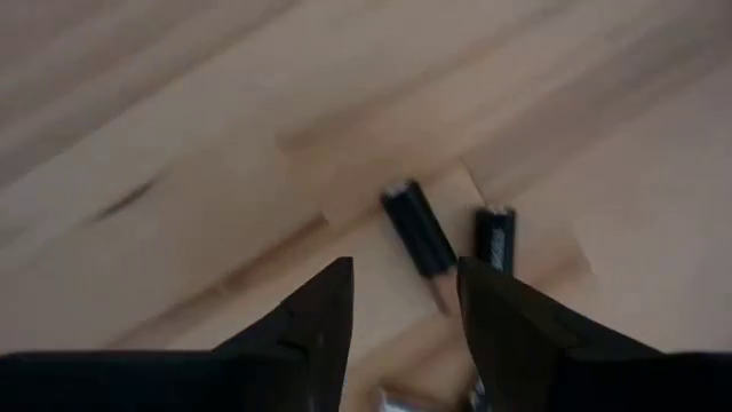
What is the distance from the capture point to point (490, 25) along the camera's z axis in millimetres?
123

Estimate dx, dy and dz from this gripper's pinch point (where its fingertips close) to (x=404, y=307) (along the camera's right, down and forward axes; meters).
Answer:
(0.003, 0.017, 0.026)

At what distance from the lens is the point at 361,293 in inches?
5.21

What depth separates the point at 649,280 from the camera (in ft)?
0.495

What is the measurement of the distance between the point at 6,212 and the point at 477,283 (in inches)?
5.43

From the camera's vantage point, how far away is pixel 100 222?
0.377 ft

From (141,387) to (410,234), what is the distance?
0.096 metres

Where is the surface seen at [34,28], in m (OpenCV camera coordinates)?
(-0.094, -0.051, 0.104)

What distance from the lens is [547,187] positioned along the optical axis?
13.6cm

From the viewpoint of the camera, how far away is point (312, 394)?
0.062 m

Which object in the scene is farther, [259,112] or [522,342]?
[259,112]

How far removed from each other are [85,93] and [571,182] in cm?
16.4

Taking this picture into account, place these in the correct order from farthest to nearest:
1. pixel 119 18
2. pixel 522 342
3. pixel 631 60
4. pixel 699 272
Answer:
1. pixel 699 272
2. pixel 631 60
3. pixel 119 18
4. pixel 522 342

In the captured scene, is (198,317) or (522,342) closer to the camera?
(522,342)

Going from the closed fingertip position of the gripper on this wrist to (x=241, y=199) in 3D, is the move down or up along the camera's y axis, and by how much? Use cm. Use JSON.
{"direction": "up", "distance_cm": 2.2}

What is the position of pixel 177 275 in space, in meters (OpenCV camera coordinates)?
(-0.063, 0.022, 0.121)

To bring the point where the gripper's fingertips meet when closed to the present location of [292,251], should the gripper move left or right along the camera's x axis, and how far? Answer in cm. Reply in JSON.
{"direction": "left", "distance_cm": 3.6}

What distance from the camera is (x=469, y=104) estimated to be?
0.127m

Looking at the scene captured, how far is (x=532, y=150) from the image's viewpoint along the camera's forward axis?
5.23 inches

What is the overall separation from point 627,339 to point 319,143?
95mm

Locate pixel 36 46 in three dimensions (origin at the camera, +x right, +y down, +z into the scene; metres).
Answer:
(-0.095, -0.046, 0.104)

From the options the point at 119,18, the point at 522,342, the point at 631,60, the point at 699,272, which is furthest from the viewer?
the point at 699,272

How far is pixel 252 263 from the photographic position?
0.124 metres

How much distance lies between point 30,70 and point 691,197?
0.764 feet

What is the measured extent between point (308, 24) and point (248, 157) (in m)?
0.045

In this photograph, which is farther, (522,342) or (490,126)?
(490,126)

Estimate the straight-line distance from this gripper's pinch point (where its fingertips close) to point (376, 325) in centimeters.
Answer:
3.6
